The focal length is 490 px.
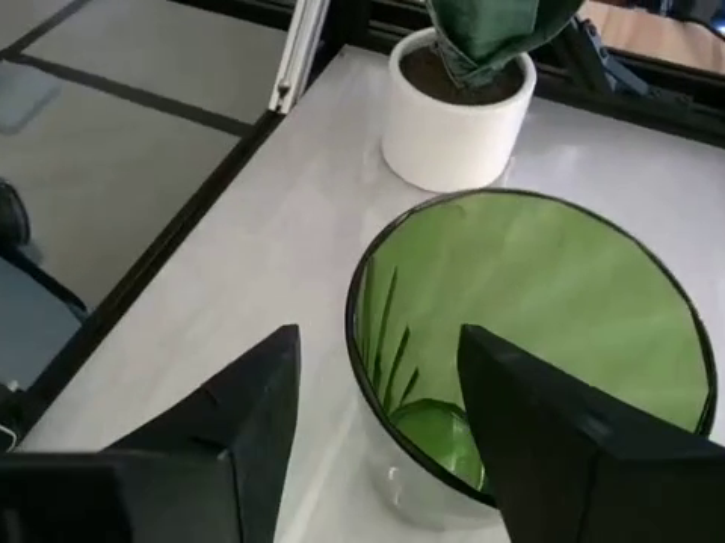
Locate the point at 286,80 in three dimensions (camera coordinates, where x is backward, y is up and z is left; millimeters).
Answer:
(-452, 177, 71)

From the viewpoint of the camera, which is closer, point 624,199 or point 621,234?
point 621,234

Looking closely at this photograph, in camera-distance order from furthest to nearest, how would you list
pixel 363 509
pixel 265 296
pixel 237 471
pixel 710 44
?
pixel 710 44
pixel 265 296
pixel 363 509
pixel 237 471

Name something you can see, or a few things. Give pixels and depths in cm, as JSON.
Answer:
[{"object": "potted plant", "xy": [458, 91], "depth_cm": 33.6}]

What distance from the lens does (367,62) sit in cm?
47.7

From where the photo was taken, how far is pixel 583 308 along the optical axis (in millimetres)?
157

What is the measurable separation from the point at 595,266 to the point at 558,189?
0.251 m

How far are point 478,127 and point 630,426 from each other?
0.954ft

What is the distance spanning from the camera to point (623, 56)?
449mm

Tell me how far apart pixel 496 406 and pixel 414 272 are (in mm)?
75

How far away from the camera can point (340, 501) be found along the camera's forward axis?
24.6 cm

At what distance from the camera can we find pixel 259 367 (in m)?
0.082

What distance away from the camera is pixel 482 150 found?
34.6cm

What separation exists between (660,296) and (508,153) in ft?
0.825

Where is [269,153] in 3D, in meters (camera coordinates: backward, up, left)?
(-0.404, 0.098, 0.077)

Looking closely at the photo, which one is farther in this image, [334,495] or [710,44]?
[710,44]

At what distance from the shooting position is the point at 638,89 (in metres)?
0.414

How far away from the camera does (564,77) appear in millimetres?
439
